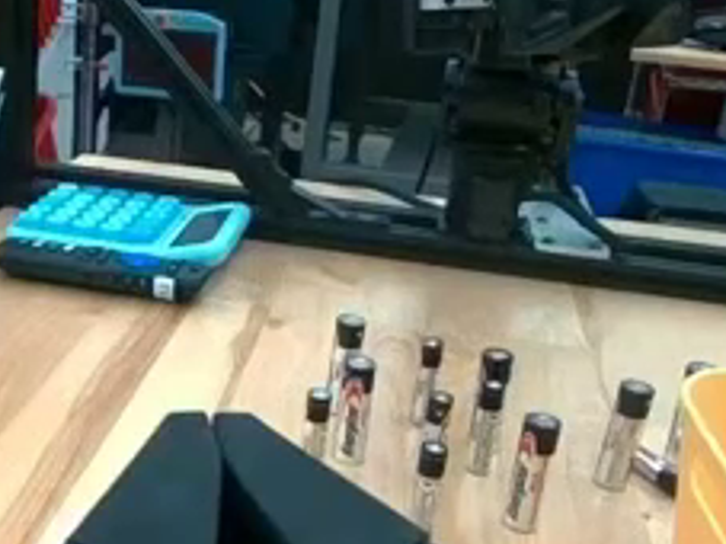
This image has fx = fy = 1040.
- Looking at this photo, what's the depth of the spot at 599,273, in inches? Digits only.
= 29.7
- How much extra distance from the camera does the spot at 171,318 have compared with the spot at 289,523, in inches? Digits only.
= 20.6
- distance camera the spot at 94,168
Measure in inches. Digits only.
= 32.2
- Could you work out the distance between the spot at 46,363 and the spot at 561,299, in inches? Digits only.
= 14.0
